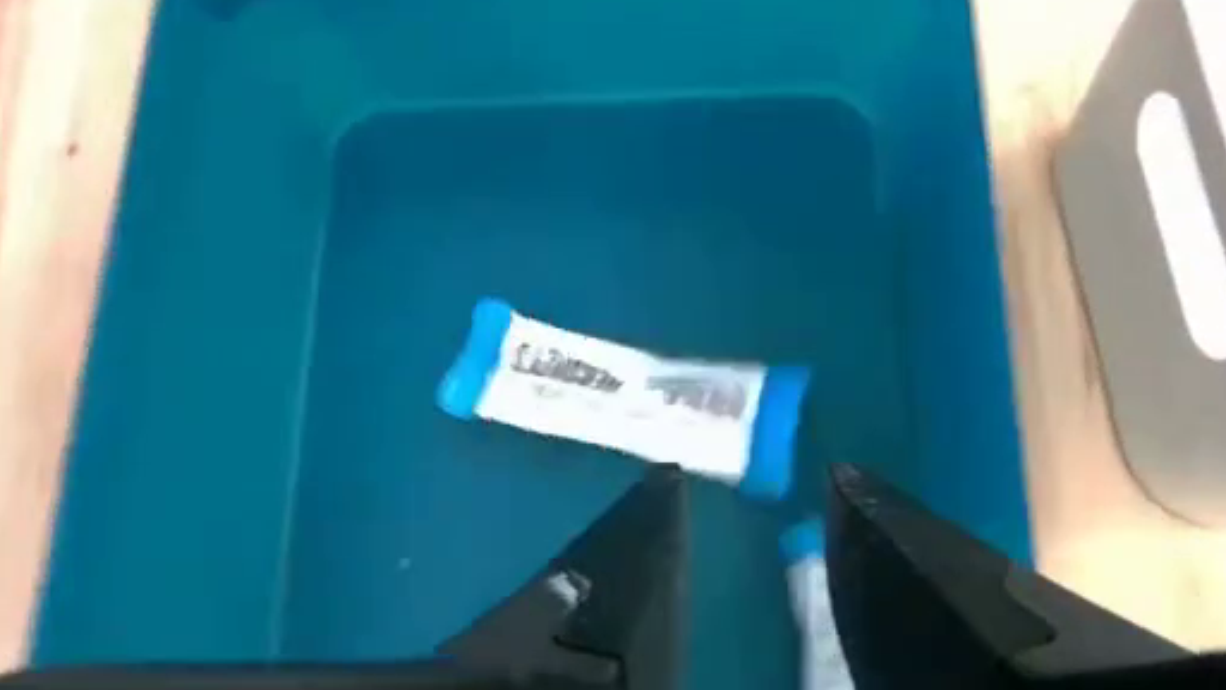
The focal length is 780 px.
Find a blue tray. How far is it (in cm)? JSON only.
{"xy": [640, 137], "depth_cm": 23.4}
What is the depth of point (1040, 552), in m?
0.202
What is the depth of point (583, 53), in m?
0.220
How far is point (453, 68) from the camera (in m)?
0.224
